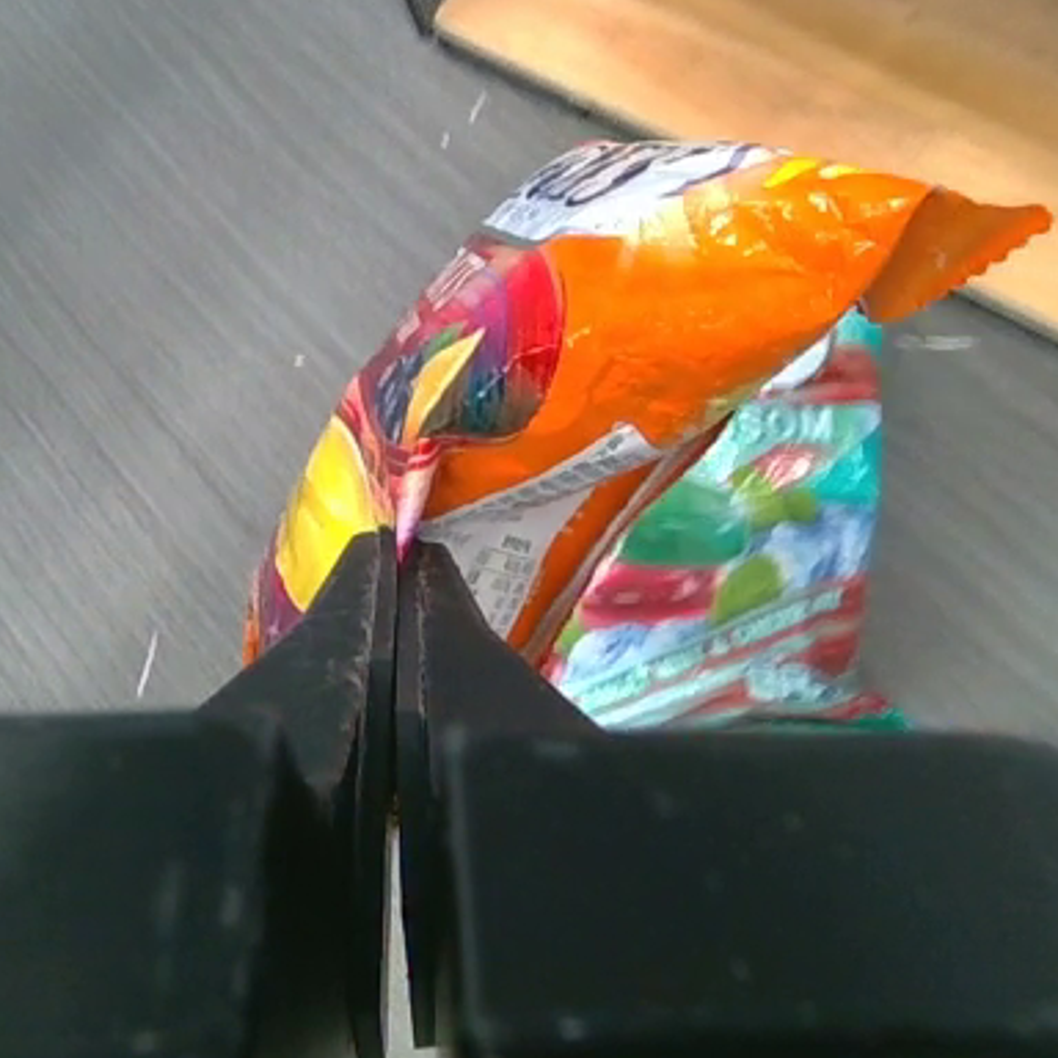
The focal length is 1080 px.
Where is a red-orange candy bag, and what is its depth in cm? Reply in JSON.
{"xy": [648, 279], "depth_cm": 13.1}
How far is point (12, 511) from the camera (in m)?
0.424
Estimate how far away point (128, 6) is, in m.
0.473
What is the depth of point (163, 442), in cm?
41.3
